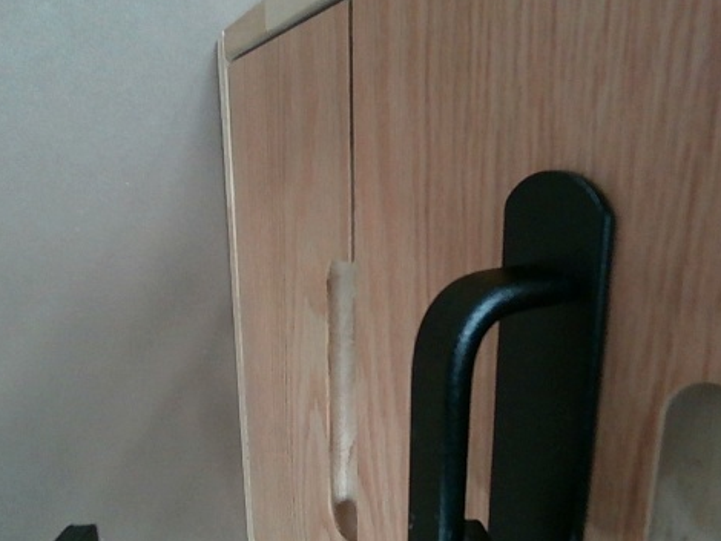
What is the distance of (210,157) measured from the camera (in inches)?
13.88

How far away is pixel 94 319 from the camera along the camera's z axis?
0.333 metres

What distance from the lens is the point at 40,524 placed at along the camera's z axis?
33.4 centimetres

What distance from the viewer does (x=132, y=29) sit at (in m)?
0.323

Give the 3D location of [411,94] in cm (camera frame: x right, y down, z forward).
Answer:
(1.5, -5.3, 18.5)

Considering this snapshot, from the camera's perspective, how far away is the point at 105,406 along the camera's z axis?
34.3 cm

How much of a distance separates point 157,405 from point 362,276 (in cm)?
20.4

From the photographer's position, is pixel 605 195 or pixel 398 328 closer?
pixel 605 195

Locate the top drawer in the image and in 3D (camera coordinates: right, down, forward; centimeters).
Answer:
(494, 169), at (3.4, -2.5, 15.6)

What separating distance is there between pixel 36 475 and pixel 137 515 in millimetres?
68

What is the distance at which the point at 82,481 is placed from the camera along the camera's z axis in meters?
0.343

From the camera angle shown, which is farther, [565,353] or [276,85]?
[276,85]

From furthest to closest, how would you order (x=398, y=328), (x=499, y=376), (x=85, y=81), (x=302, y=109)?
(x=85, y=81) → (x=302, y=109) → (x=398, y=328) → (x=499, y=376)

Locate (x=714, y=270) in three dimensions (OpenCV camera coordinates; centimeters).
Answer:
(6.2, 0.0, 11.0)

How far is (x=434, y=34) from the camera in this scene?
174 millimetres

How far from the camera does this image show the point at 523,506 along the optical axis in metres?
0.146

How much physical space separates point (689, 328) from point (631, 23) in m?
0.059

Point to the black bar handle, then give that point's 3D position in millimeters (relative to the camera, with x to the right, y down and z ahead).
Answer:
[464,443], at (22, 37, 125)

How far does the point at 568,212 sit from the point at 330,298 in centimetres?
13.0
